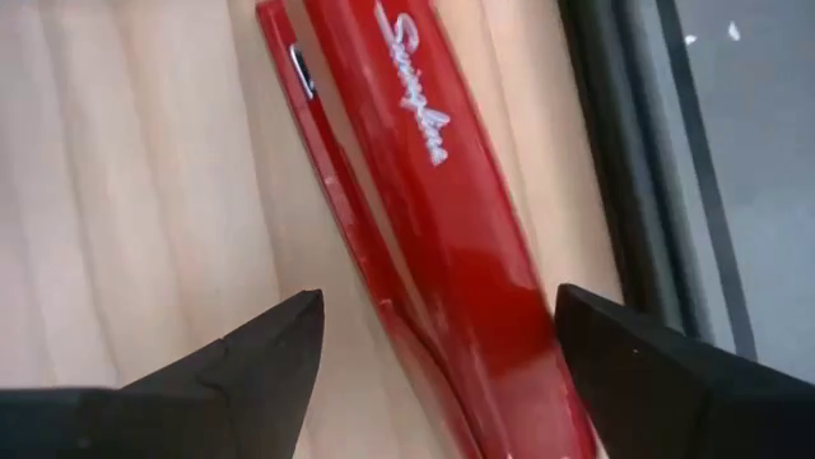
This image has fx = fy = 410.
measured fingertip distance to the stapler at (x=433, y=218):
28 millimetres
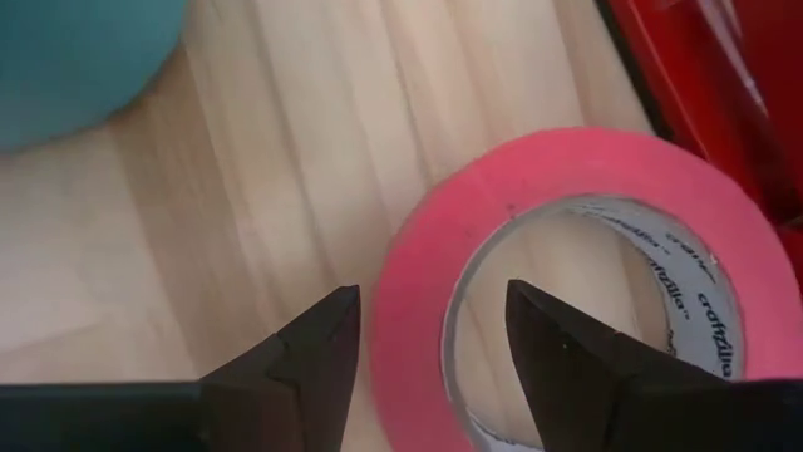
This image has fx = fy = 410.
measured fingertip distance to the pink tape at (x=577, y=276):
51 millimetres
